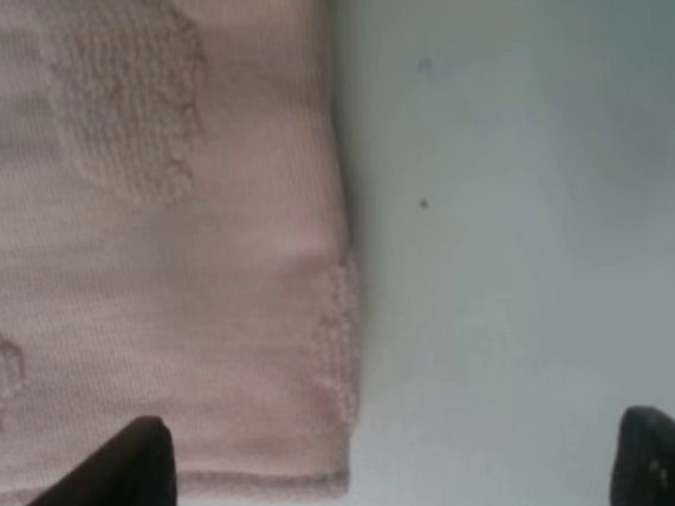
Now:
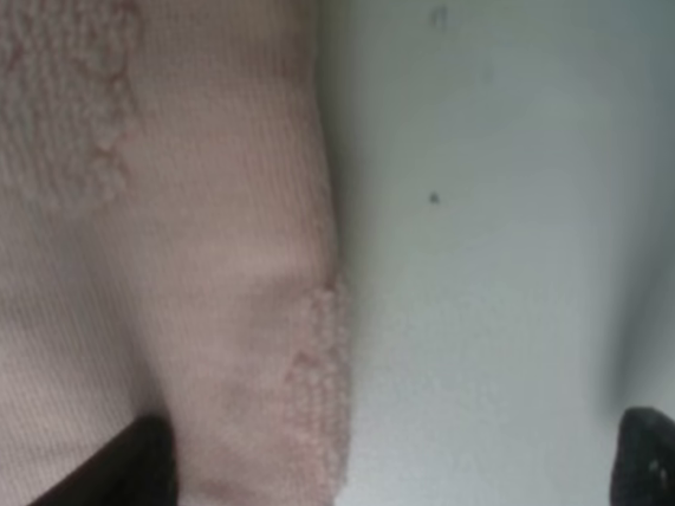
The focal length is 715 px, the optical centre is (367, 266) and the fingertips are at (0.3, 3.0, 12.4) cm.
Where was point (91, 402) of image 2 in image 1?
[152, 365]
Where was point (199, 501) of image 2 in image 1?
[233, 461]
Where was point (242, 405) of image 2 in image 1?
[277, 362]
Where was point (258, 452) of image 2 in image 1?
[293, 400]
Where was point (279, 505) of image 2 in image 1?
[313, 442]
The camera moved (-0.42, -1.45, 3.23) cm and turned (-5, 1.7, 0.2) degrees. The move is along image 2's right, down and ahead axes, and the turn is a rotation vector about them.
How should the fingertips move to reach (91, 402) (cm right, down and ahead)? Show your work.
In image 1: (152, 365)
Lens distortion: small
Corrected for the turn = (152, 365) rotated by (5, -1.7, -0.2) degrees = (131, 303)
Shift in y = 303 - 402 = -99 px
Pixels from centre = 303 - 266 = 37 px
Depth = (focal length · move down - pixels from centre · move ahead) / shift = (715 · (-1.45) - 37 · 3.23) / (-99) = (-1036.75 - 119.51) / (-99) = -1156.26 / (-99) = 11.7 cm
Right of the camera = (x - centre x) · depth / focal length = (91 - 367) · 11.7 / 715 = -4.5 cm
Down from the camera = (y - centre y) · depth / focal length = (402 - 266) · 11.7 / 715 = 2.2 cm
Offset = (right, down, depth) - fingertips = (-4.5, 2.2, 11.7) - (0.3, 3.0, 12.4) = (-4.8, -0.8, -0.7) cm
Between the fingers? maybe
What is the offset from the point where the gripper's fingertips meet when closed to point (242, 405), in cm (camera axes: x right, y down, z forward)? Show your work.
In image 1: (277, 362)
Lens distortion: small
Corrected for the turn = (277, 362) rotated by (5, -1.7, -0.2) degrees = (256, 300)
Shift in y = 300 - 405 = -105 px
Pixels from centre = 300 - 266 = 34 px
Depth = (focal length · move down - pixels from centre · move ahead) / shift = (715 · (-1.45) - 34 · 3.23) / (-105) = (-1036.75 - 109.82) / (-105) = -1146.57 / (-105) = 10.9 cm
Right of the camera = (x - centre x) · depth / focal length = (242 - 367) · 10.9 / 715 = -1.9 cm
Down from the camera = (y - centre y) · depth / focal length = (405 - 266) · 10.9 / 715 = 2.1 cm
Offset = (right, down, depth) - fingertips = (-1.9, 2.1, 10.9) - (0.3, 3.0, 12.4) = (-2.2, -0.9, -1.5) cm
Between the fingers? maybe
